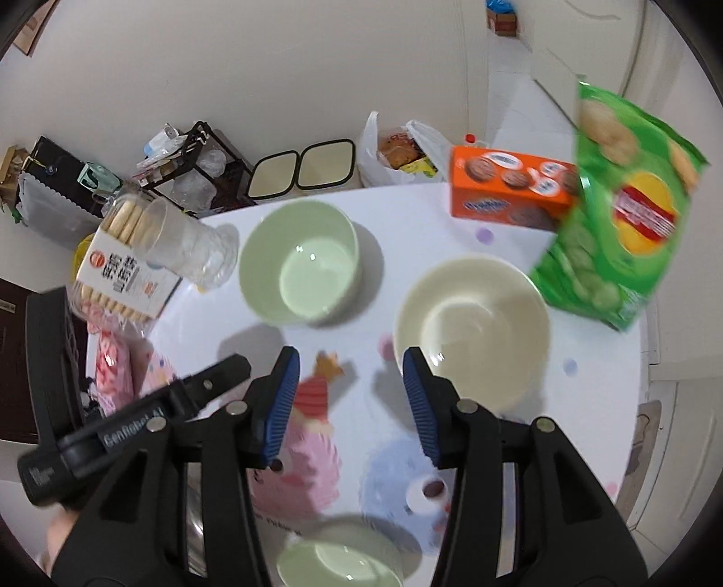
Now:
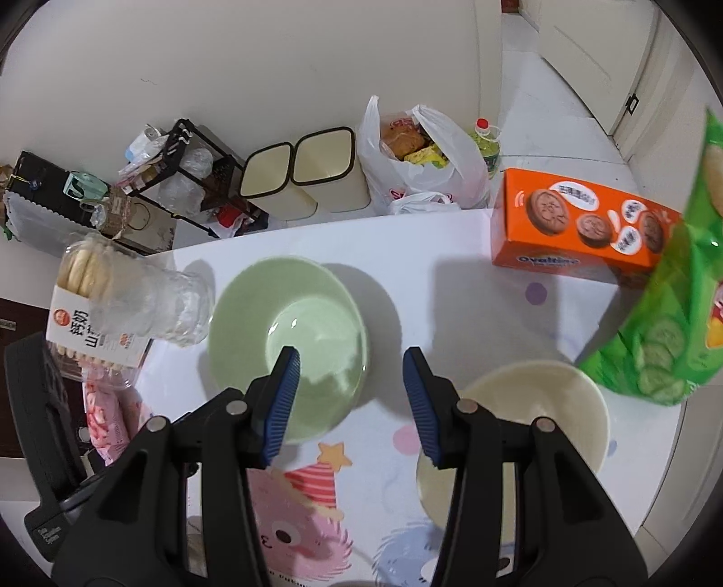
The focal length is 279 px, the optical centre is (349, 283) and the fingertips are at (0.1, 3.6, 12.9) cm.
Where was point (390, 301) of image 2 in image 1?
[376, 243]
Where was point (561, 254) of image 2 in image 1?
[493, 197]
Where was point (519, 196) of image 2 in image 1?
[460, 161]
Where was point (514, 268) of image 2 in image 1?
[468, 219]
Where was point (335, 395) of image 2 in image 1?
[331, 312]
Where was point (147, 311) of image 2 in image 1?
[181, 252]
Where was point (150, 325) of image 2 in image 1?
[185, 262]
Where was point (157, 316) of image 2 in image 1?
[189, 256]
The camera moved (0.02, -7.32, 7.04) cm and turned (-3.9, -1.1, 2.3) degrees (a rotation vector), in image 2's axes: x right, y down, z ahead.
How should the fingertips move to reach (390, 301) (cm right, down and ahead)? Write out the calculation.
Match in image 1: (376, 243)
Lens distortion: small
Without the rotation = (376, 243) rotated by (3.9, 1.1, -2.3) degrees = (380, 222)
Parallax in y = 222 - 301 = -79 px
Pixels from centre = 222 - 283 = -61 px
Depth = (focal length × move down - pixels from centre × move ahead) / parallax = (279 × (-7.32) - (-61) × 7.04) / (-79) = (-2042.28 - (-429.44)) / (-79) = -1612.84 / (-79) = 20.4 cm
Right of the camera = (x - centre x) × depth / focal length = (390 - 349) × 20.4 / 279 = 3.0 cm
Down from the camera = (y - centre y) × depth / focal length = (301 - 283) × 20.4 / 279 = 1.3 cm
Offset = (right, down, depth) - fingertips = (3.0, 1.3, 20.4) - (0.1, 3.6, 12.9) = (2.9, -2.3, 7.5) cm
Would the fingertips close on that exact spot? no
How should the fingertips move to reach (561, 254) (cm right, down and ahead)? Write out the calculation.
Match in image 1: (493, 197)
Lens distortion: too large to triangulate
Depth by eye ≈ 12.2 cm
Right of the camera ≈ 11.9 cm
Down from the camera ≈ -1.6 cm
Offset = (right, down, depth) - fingertips = (11.9, -1.6, 12.2) - (0.1, 3.6, 12.9) = (11.8, -5.2, -0.7) cm
Would the fingertips close on that exact spot? no
